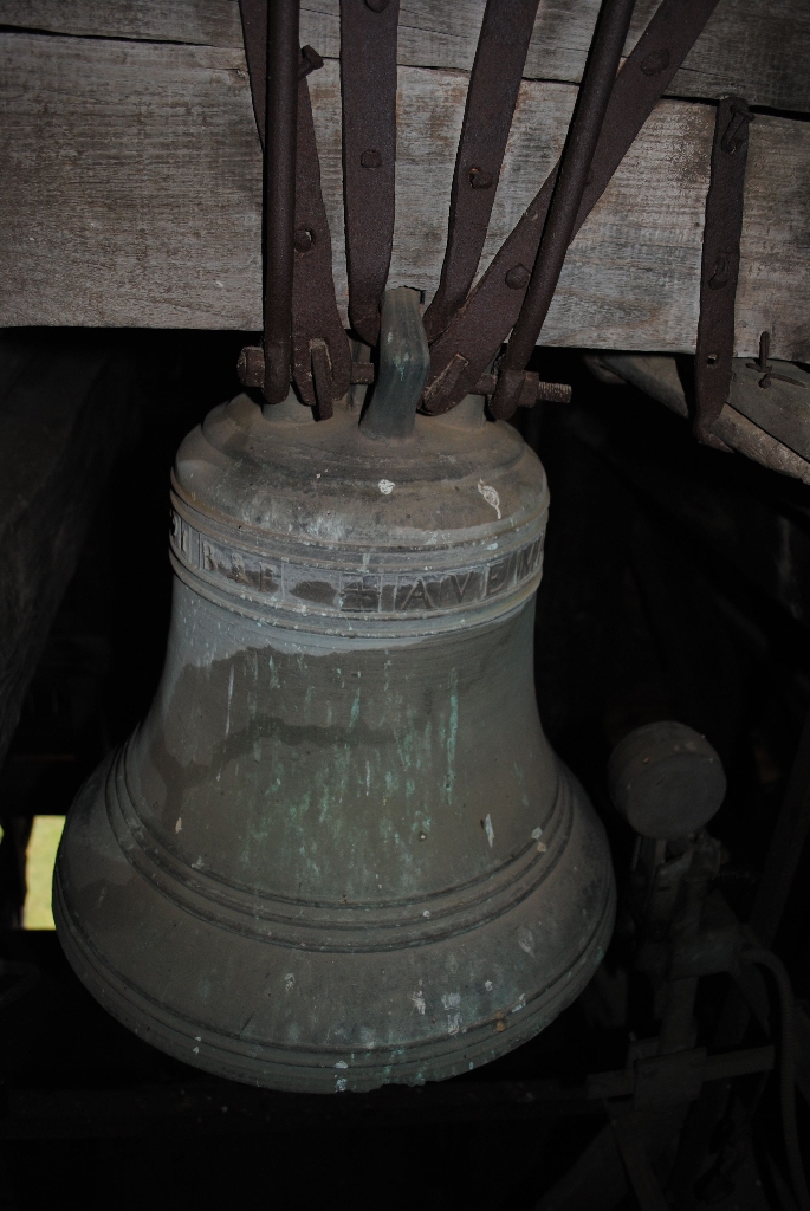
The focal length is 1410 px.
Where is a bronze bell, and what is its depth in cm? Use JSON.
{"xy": [345, 764], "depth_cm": 138.0}
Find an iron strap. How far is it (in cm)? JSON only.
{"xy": [720, 266], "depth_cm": 135.2}
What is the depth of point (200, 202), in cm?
126.3
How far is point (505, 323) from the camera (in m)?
1.27
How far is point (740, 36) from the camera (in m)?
1.25
